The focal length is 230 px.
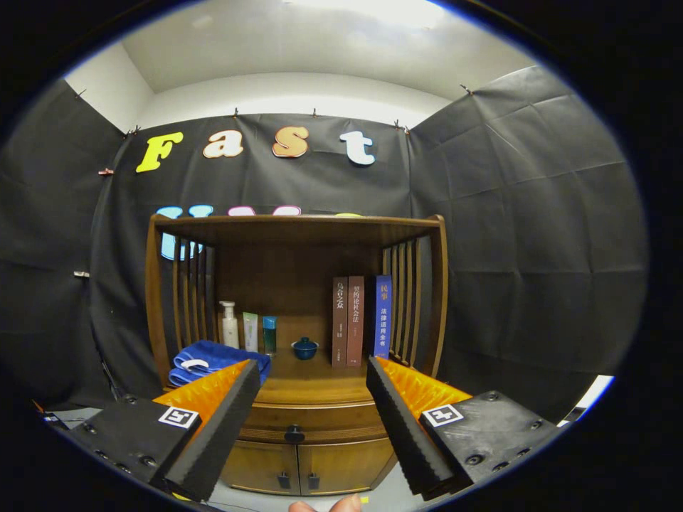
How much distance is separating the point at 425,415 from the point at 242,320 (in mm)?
685

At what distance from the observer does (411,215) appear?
1248 mm

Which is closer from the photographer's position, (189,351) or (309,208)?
(189,351)

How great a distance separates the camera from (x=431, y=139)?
1.178 meters

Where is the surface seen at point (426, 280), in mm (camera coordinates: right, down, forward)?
(370, 117, 959)

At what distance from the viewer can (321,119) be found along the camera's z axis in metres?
1.299

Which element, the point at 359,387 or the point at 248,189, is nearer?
the point at 359,387

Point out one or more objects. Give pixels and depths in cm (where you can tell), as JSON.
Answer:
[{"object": "cabinet", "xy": [296, 299], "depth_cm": 68.7}, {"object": "bright ceiling glare", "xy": [379, 9]}]

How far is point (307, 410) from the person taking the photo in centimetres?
32.5

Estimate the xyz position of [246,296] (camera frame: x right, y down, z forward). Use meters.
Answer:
(-0.290, 0.141, 0.663)

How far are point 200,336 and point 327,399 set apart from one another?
1.279 feet

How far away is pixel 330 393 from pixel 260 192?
1.068 meters

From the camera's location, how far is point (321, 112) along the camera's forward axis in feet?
4.442

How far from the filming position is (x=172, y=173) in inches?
38.97

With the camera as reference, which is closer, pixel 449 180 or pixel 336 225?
pixel 336 225

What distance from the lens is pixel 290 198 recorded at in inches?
44.39

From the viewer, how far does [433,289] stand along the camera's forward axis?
0.424 m

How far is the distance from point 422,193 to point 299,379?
1178 millimetres
